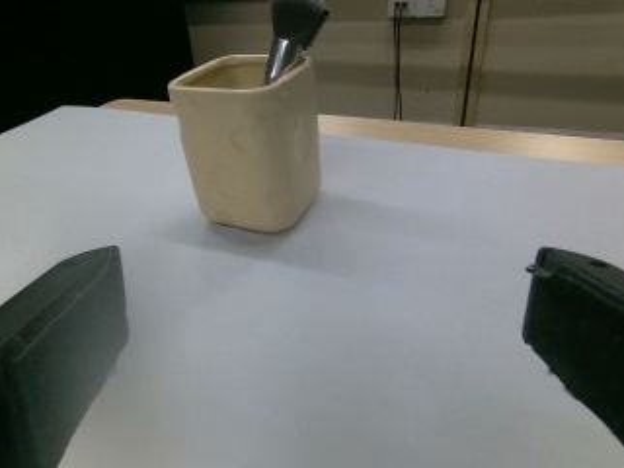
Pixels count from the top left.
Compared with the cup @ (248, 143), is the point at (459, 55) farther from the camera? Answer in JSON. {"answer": true}
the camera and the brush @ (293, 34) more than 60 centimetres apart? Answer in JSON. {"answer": false}
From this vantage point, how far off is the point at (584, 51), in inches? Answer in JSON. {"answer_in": 47.4}
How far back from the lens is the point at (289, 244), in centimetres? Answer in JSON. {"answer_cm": 30.0}
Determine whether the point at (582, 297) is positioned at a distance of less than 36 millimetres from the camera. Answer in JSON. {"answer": false}
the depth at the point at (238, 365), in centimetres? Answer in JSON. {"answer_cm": 22.0}
